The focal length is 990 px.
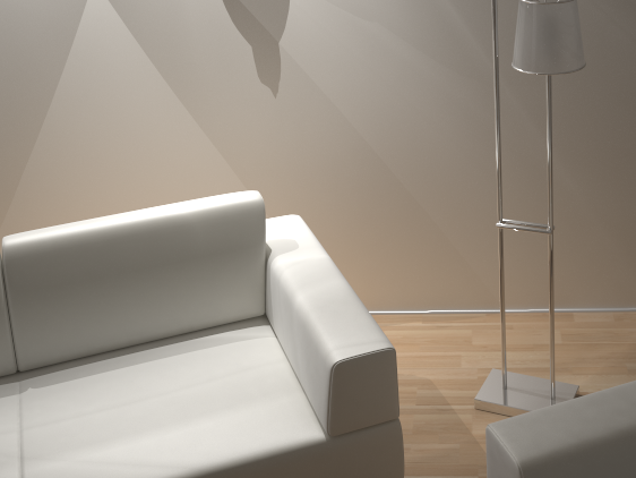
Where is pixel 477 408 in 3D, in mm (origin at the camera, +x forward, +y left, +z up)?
(3209, -499, -519)

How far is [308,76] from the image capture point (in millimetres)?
3426

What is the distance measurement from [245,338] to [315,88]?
3.12 feet

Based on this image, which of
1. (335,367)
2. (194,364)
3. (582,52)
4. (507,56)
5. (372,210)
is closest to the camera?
(335,367)

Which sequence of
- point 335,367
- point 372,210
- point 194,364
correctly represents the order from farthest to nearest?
1. point 372,210
2. point 194,364
3. point 335,367

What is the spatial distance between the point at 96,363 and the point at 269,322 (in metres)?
0.49

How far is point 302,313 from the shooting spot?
269cm

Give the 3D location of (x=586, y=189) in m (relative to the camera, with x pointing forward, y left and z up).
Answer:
(3.46, -0.95, 0.17)

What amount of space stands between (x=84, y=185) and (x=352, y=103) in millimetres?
1042

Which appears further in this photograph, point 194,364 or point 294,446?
point 194,364

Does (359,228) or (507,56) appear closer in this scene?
(507,56)

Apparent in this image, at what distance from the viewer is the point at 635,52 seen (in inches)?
127

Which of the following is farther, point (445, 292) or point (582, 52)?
point (445, 292)

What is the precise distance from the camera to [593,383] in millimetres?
3268

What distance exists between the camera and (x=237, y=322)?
9.97ft

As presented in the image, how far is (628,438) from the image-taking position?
6.93ft

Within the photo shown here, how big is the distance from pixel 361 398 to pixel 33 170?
180 centimetres

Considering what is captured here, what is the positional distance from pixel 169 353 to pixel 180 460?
0.46m

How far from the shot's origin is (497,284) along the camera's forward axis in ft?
12.0

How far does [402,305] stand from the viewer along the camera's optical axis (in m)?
3.76

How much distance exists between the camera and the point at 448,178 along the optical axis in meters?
3.52

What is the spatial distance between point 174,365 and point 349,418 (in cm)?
57

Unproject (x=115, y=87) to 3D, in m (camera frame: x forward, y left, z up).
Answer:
(3.55, 0.72, 0.53)
